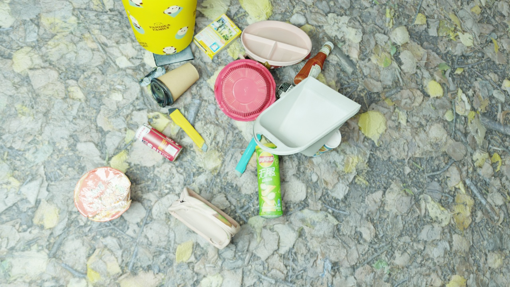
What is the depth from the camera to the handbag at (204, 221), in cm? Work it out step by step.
Edges: (174, 201), (230, 241)
Actual size parallel to the image plane ≈ 17.9 cm
Size in the image = √((230 − 174)² + (241 − 201)²) = 69 px
Focal length ≈ 370 px
Distance = focal length × actual size ÷ size in the image = 370 × 17.9 ÷ 69 = 96.0 cm
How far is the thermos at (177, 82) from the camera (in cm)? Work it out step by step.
Edges: (153, 96), (199, 74)
Actual size parallel to the image plane ≈ 15.1 cm
Size in the image = √((199 − 153)² + (96 − 74)²) = 51 px
Distance = focal length × actual size ÷ size in the image = 370 × 15.1 ÷ 51 = 109.5 cm
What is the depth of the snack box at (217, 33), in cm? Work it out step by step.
Edges: (201, 49), (233, 22)
Actual size parallel to the image plane ≈ 13.7 cm
Size in the image = √((233 − 201)² + (49 − 22)²) = 42 px
Distance = focal length × actual size ÷ size in the image = 370 × 13.7 ÷ 42 = 120.7 cm
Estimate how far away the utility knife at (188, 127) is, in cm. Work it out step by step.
Edges: (170, 108), (206, 150)
Actual size parallel to the image plane ≈ 16.7 cm
Size in the image = √((206 − 170)² + (150 − 108)²) = 55 px
Distance = focal length × actual size ÷ size in the image = 370 × 16.7 ÷ 55 = 112.3 cm
